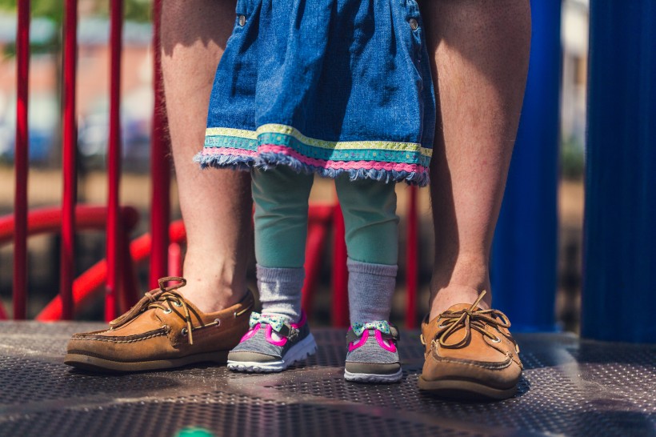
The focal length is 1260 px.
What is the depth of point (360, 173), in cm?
160.6
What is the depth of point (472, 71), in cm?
168.7
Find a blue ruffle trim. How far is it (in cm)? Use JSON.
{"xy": [309, 170], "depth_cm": 161.4}
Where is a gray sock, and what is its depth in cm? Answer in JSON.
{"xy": [370, 290], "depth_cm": 166.7}
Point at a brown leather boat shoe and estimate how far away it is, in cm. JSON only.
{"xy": [162, 334], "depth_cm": 168.9}
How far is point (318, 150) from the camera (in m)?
1.629
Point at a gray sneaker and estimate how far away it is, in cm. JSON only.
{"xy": [272, 344], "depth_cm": 168.0}
